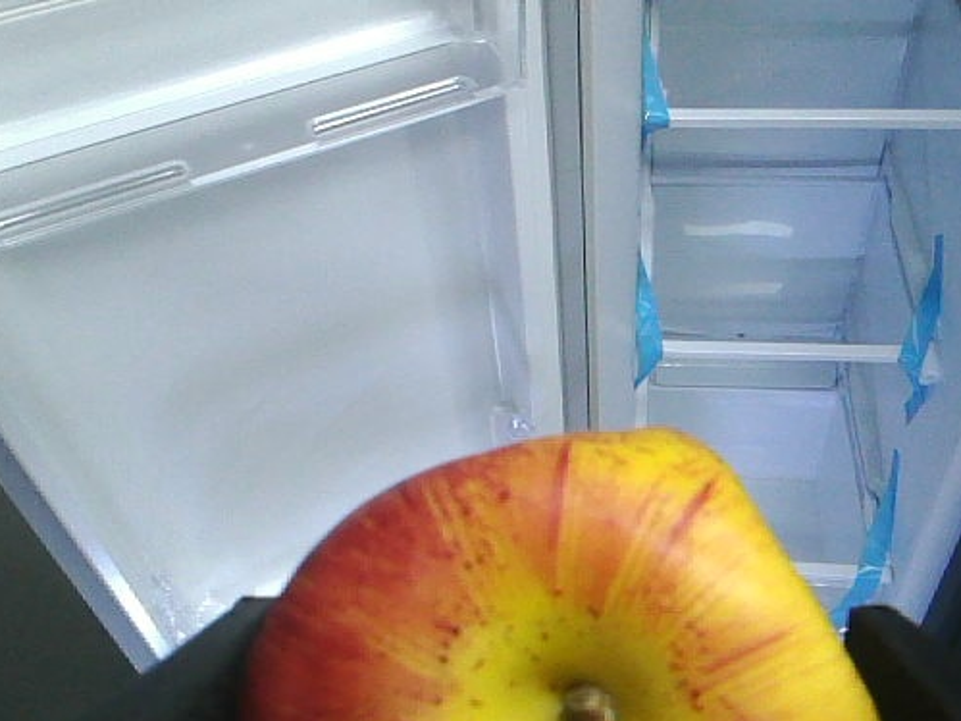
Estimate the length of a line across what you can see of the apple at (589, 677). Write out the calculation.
Physical size ≈ 6.1 cm
Edge pixels: (245, 677), (857, 677)
Size in pixels = 857 - 245 = 612 px
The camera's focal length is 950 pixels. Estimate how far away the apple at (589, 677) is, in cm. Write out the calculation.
Depth = focal length * physical size / size in pixels = 950 * 6.1 / 612 = 9.5 cm
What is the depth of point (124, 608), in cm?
58.8
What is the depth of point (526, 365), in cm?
63.9
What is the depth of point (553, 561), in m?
0.10
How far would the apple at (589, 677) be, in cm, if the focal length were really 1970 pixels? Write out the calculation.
Depth = focal length * physical size / size in pixels = 1970 * 6.1 / 612 = 19.6 cm
